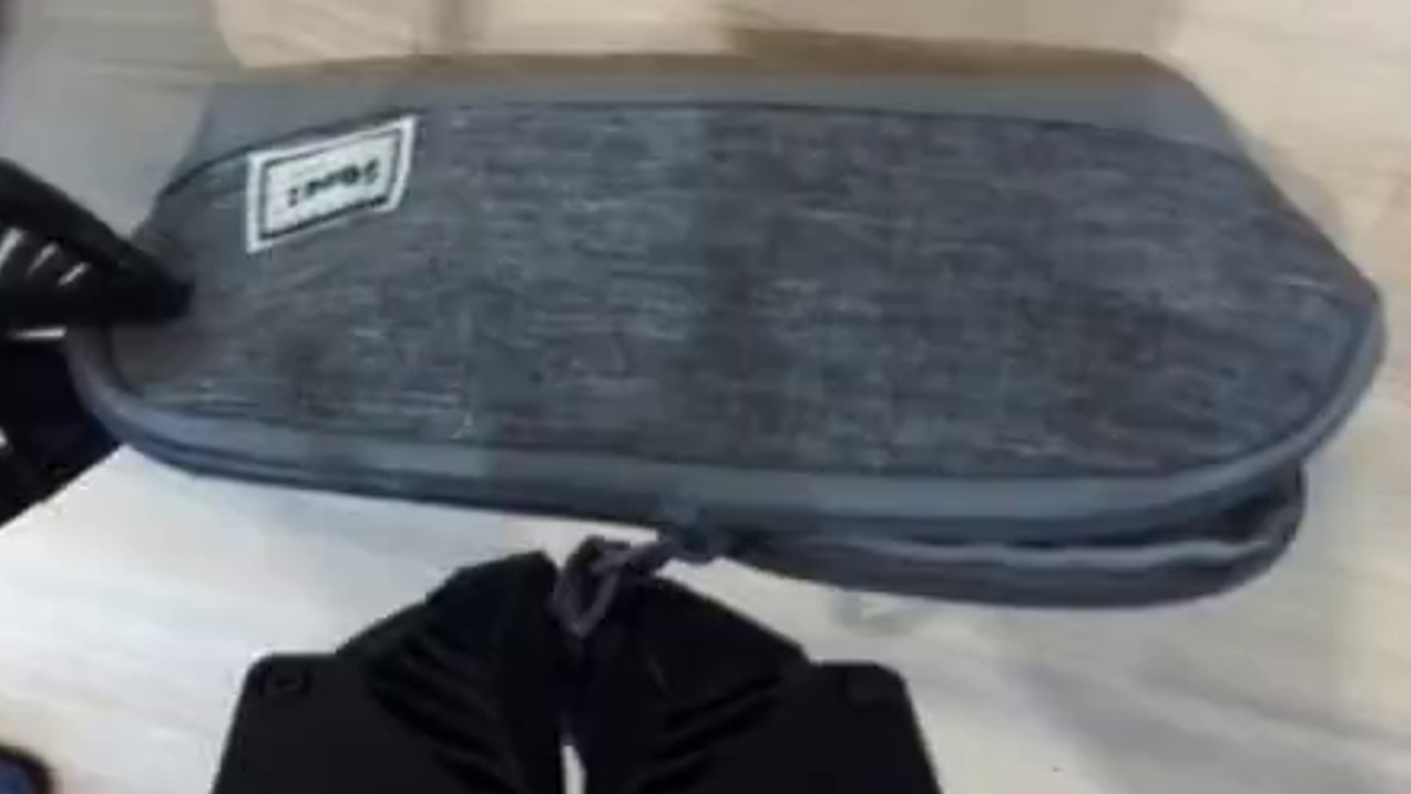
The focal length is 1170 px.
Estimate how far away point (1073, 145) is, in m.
0.199
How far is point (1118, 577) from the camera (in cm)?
19.1
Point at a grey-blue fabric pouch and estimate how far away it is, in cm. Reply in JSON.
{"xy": [907, 324], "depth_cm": 18.5}
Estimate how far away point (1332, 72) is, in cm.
21.7
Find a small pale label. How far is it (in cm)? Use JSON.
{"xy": [321, 180], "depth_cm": 22.2}
